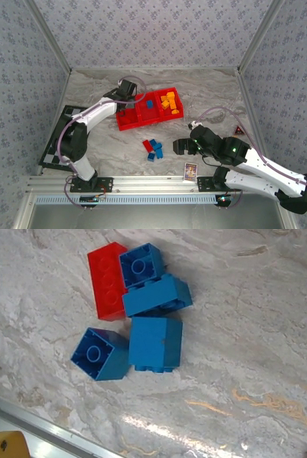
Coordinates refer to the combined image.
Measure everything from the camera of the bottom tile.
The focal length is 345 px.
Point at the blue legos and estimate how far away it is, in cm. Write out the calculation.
Location: (156, 342)
Endpoints: (153, 371), (157, 317)
Size in the image = √((157 − 153)² + (371 − 317)²) = 54 px
Actual size ≈ 4.2 cm
Depth = focal length × actual size / size in the image = 345 × 4.2 / 54 = 26.8 cm
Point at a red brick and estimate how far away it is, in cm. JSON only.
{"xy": [104, 285], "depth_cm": 30.2}
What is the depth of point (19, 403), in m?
0.350
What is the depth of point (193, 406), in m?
0.281
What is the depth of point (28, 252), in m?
0.373
